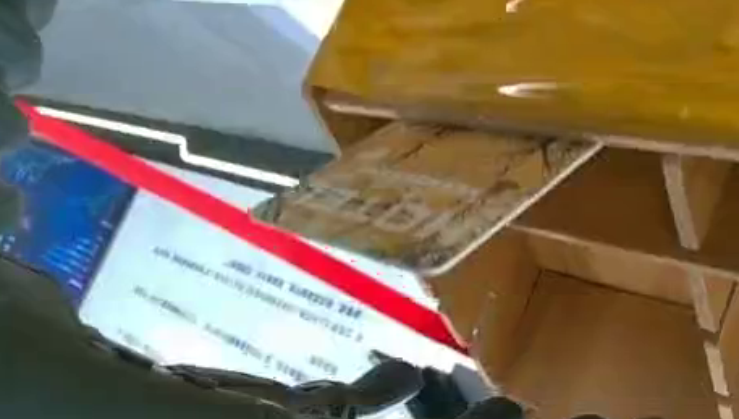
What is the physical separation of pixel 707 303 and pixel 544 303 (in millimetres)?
120

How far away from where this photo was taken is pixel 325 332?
12.047 ft

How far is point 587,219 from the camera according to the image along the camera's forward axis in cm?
14.8

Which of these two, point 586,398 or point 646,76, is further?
point 586,398

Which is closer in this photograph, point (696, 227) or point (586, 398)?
point (696, 227)

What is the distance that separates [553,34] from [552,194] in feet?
0.126

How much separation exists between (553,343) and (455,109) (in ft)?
0.427

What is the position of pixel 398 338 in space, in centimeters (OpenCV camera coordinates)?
(15.1, 63.2, 341.0)

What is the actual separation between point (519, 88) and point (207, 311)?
4.168 metres

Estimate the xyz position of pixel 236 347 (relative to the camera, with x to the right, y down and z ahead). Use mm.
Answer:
(-701, 755, 3954)

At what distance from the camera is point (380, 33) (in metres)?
0.175

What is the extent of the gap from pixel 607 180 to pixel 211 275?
4.211 meters

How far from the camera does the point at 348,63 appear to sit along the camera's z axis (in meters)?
0.178

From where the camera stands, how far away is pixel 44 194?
17.156ft

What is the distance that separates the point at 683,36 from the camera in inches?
4.50

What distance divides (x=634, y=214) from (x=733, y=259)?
0.024 meters

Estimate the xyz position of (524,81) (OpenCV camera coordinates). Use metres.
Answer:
(0.031, -0.025, 0.136)

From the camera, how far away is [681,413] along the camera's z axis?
0.206 metres

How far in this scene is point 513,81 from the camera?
138 millimetres

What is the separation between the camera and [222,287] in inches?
163.83
